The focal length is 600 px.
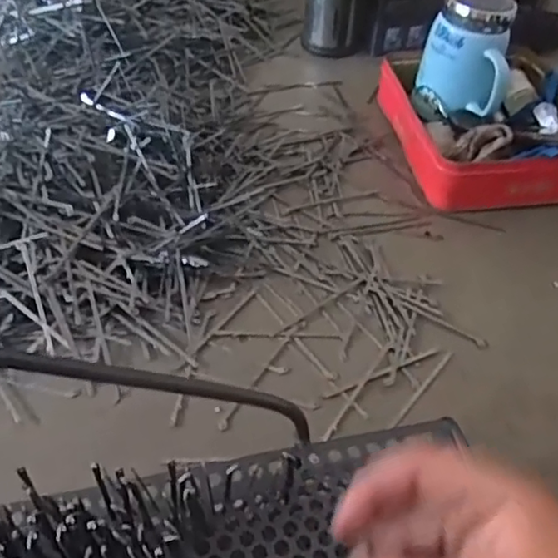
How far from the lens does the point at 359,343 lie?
505 mm

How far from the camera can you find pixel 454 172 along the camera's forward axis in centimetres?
58.6

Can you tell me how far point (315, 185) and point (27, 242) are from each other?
0.286 meters

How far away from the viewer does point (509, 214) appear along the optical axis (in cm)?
62.1

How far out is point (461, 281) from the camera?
55.5cm

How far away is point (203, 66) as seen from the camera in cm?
77.6

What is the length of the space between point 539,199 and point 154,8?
21.47 inches

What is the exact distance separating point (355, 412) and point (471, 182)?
0.865ft

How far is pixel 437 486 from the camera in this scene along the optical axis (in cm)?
24.7

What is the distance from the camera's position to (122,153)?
57.8cm

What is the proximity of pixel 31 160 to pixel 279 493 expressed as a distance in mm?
376

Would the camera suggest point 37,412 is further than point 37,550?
Yes

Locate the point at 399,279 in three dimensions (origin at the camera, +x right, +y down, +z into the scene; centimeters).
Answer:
(11.1, 0.0, 55.6)

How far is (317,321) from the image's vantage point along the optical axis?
1.702 feet

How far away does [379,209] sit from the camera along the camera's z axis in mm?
620

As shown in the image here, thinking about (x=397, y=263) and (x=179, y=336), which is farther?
(x=397, y=263)

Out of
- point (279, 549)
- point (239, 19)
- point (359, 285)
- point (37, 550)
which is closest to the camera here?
point (37, 550)

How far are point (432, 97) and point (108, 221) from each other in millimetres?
391

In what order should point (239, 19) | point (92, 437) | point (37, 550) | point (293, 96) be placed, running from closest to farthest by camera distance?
1. point (37, 550)
2. point (92, 437)
3. point (293, 96)
4. point (239, 19)

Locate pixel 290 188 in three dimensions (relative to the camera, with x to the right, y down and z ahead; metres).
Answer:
(0.012, -0.095, 0.631)

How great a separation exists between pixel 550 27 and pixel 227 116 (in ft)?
4.809

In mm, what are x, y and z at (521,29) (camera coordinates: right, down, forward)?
(735, -755, 1813)
